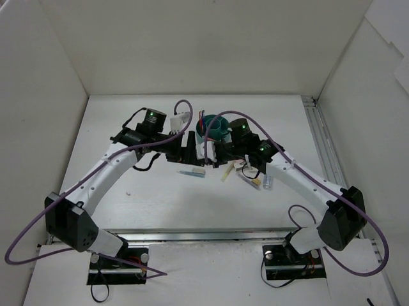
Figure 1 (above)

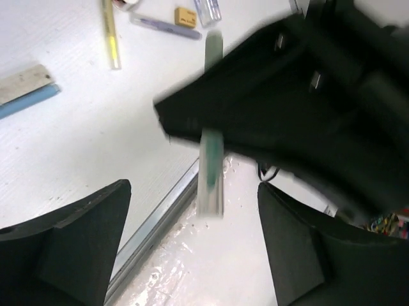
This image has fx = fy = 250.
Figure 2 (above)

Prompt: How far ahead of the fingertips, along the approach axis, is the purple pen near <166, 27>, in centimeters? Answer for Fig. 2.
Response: 29 centimeters

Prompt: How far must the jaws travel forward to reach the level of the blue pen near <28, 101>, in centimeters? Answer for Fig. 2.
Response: 13 centimeters

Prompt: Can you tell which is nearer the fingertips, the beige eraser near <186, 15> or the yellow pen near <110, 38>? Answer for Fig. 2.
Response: The yellow pen

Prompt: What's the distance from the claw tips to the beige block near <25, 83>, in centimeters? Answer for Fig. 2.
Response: 22 centimeters

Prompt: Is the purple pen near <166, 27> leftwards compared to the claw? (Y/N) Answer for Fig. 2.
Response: Y

